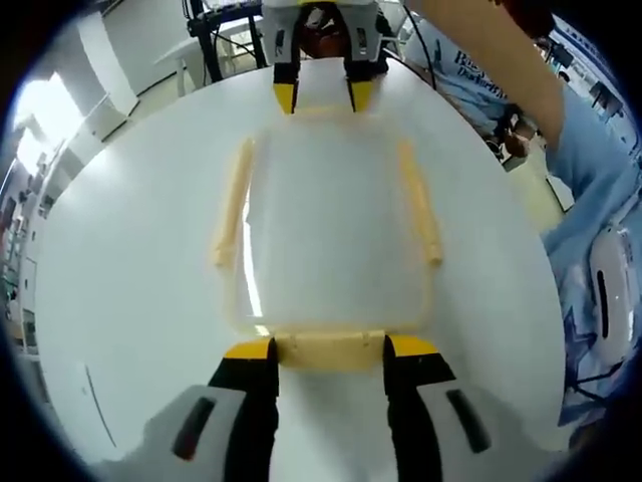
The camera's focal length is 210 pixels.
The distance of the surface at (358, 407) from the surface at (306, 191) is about 6.3 inches.
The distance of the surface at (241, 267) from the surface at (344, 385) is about 4.1 inches.
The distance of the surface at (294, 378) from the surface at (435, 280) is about 4.5 inches.
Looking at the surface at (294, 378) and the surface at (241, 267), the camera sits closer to the surface at (294, 378).
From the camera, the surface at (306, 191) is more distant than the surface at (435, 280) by 1.2 inches.
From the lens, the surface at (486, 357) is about 4.2 inches away.
